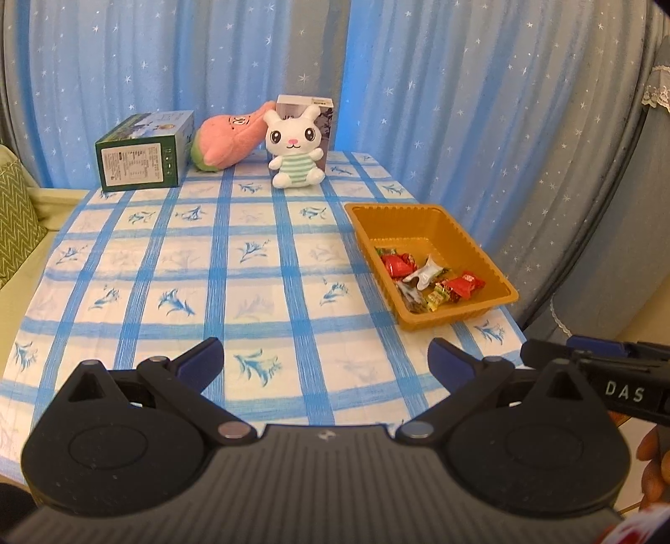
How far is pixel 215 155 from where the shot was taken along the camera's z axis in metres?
0.640

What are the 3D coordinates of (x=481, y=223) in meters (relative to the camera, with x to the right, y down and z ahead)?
(0.603, -0.161, 1.112)

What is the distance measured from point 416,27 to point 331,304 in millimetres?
801

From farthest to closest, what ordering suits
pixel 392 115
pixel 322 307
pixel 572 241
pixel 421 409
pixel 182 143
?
pixel 572 241, pixel 392 115, pixel 182 143, pixel 322 307, pixel 421 409

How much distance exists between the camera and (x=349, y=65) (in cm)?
79.6

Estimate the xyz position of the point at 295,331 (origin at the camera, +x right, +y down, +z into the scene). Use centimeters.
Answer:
(-4.1, 8.7, 40.1)

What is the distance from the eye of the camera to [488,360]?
0.302 ft

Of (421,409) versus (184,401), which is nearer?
(184,401)

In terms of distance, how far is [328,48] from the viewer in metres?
0.711

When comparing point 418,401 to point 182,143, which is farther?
point 182,143

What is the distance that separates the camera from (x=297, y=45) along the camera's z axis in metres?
0.691

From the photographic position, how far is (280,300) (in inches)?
17.29

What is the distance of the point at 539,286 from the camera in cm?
119.1

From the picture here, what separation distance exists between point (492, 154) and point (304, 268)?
84.8cm

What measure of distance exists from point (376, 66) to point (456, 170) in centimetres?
41.9

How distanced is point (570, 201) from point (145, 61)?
161.1cm

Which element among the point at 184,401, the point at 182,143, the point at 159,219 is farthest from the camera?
the point at 182,143

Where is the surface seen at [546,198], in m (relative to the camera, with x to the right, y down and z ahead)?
(0.883, -0.267, 1.012)

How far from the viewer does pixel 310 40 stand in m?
0.682

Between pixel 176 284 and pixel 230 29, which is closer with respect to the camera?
pixel 176 284

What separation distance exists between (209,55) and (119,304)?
76.4cm

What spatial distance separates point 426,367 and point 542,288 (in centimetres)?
118.5

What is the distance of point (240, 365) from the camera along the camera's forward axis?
0.349 m
